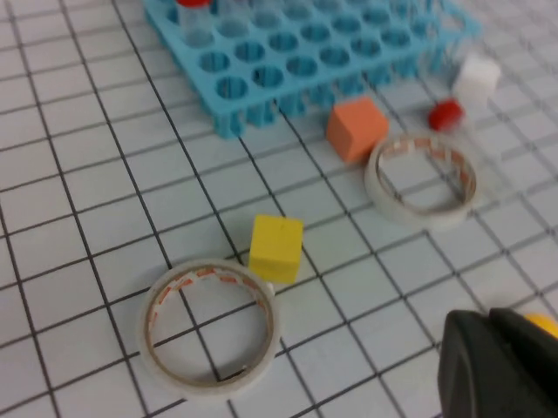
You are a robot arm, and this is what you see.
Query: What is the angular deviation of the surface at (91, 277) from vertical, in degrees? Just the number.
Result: 90
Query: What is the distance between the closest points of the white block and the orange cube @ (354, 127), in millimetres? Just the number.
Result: 111
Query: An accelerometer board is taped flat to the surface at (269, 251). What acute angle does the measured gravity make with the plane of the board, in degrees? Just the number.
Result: 86
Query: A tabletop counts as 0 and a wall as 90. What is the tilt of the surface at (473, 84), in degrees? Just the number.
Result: 84
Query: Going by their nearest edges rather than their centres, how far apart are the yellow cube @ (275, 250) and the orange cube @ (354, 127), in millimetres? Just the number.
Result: 96
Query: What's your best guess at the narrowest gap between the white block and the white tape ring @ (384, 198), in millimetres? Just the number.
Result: 65
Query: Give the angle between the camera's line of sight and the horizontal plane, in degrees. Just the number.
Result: 55
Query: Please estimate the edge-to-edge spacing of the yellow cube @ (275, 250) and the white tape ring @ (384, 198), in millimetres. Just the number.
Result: 86
